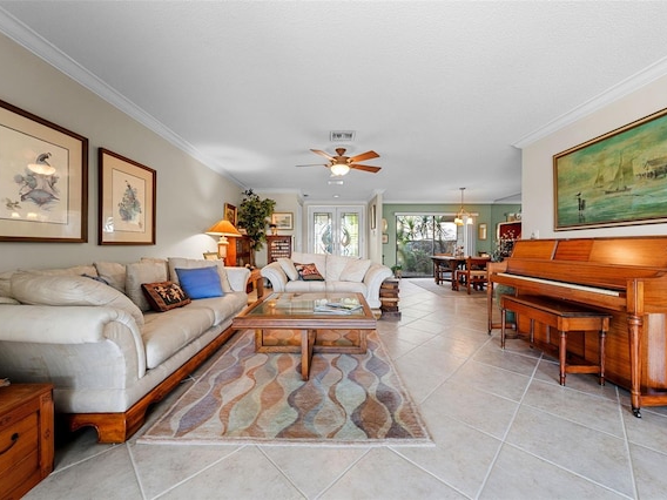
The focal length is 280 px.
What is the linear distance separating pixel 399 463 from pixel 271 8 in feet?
8.25

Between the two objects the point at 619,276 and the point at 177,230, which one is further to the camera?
the point at 177,230

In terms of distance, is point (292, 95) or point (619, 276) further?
point (292, 95)

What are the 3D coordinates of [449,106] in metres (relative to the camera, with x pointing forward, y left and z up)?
(2.80, -1.15, 1.43)

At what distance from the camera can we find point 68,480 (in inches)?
48.7

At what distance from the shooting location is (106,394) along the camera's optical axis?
4.77 ft

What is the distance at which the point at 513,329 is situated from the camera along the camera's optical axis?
332 centimetres

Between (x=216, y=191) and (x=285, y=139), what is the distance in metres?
2.02

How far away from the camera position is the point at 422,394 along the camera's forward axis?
6.45ft

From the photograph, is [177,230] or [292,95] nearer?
[292,95]

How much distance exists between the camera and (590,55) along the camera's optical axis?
205cm

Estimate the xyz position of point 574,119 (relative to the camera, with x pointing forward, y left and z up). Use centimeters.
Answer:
(293, -250, 136)

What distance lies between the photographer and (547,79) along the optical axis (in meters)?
2.34

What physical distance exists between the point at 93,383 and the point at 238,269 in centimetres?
224

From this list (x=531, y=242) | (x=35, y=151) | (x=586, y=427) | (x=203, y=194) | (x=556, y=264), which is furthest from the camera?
(x=203, y=194)

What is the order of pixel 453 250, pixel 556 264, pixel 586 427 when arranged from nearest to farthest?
pixel 586 427, pixel 556 264, pixel 453 250

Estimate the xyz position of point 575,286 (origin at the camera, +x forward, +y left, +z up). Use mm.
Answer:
(2192, -1877, -285)

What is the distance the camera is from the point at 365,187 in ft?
21.5

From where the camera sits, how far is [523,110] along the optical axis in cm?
291

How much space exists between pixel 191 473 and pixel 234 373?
3.18ft

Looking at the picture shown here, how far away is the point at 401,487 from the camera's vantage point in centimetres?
121

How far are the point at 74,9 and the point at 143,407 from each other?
2.35 metres

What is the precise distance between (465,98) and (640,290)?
2.00 metres
